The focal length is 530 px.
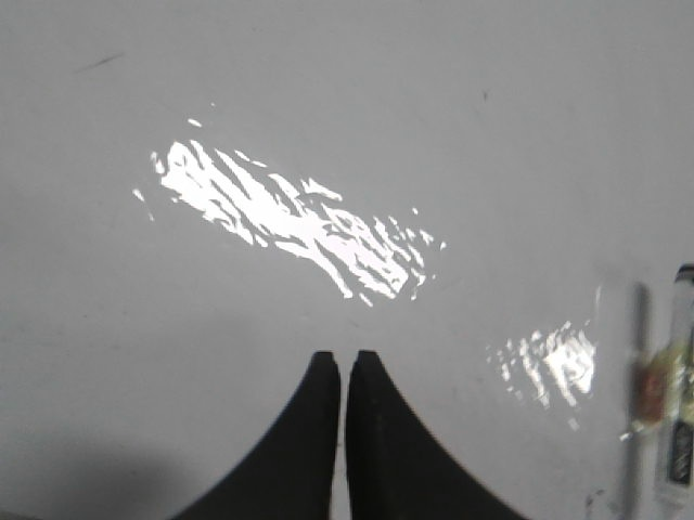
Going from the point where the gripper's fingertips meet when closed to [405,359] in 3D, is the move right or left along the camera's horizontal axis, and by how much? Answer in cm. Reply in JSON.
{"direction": "right", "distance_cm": 2.4}

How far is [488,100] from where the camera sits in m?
0.270

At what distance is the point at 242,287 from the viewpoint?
187mm

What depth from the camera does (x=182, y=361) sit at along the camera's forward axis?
17.2 cm

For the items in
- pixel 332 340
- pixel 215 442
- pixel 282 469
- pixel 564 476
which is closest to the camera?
pixel 282 469

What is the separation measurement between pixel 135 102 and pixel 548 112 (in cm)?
21.3

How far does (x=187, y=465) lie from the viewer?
0.550 feet

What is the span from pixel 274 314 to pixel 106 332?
55 millimetres

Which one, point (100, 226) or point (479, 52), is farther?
point (479, 52)

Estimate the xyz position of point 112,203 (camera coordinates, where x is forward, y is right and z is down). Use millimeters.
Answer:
(170, -75, -11)

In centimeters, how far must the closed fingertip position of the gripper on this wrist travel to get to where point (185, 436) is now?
7.8

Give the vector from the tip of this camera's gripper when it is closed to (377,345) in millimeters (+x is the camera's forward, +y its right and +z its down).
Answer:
(94, 12, 9)

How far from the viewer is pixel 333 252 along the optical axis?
0.208 meters

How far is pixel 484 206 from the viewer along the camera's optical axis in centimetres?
25.5

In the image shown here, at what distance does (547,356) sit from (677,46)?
0.267 metres

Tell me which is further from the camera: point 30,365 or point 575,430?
point 575,430

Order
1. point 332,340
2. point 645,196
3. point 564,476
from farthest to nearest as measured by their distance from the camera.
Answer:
point 645,196 > point 564,476 > point 332,340

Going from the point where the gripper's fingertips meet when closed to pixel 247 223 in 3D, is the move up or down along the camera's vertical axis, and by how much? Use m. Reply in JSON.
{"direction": "up", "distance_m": 0.038}

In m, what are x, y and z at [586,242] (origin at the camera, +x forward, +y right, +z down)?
(0.288, 0.128, 0.002)

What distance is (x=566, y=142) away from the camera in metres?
0.296

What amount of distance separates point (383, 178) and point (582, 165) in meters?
0.137

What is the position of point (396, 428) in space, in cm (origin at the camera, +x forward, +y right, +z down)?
(8.2, 0.7, 2.9)

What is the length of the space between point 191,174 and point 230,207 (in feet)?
0.057

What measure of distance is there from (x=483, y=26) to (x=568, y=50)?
0.067 meters

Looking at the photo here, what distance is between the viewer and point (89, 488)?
15.4 cm

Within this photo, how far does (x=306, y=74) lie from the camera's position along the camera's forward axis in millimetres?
217

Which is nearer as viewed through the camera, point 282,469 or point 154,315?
point 282,469
